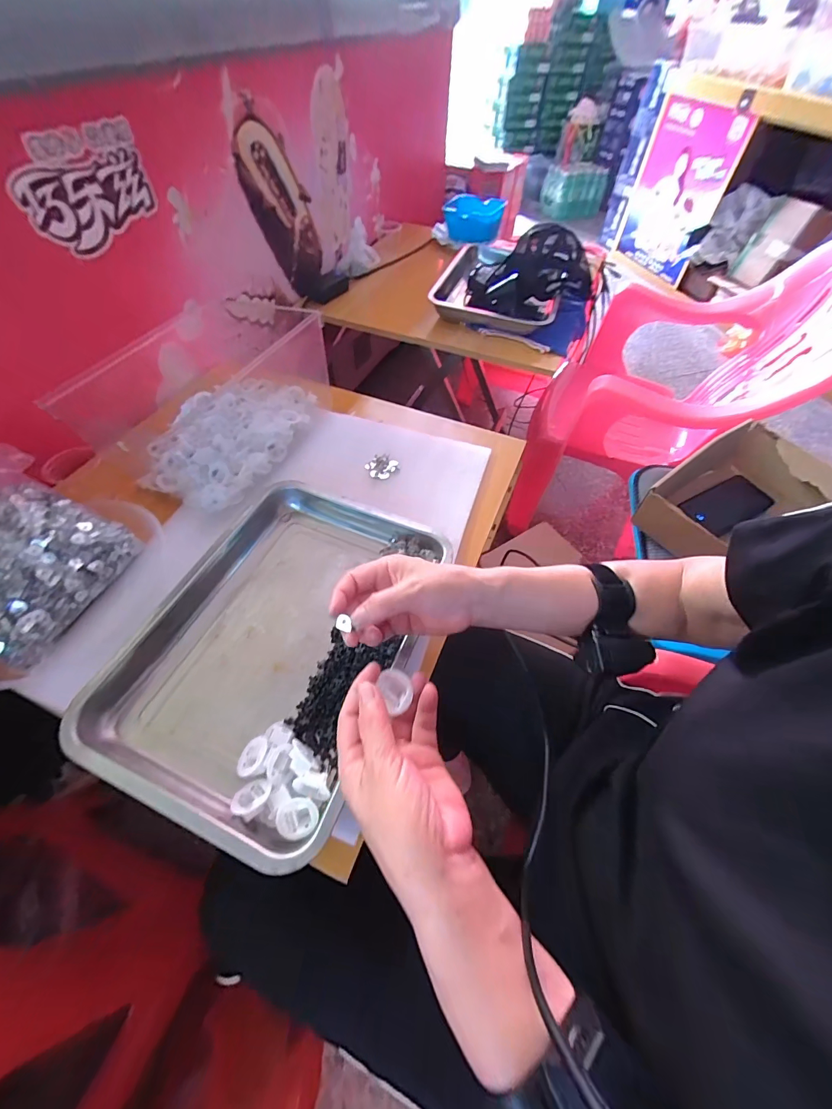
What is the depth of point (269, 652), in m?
0.412
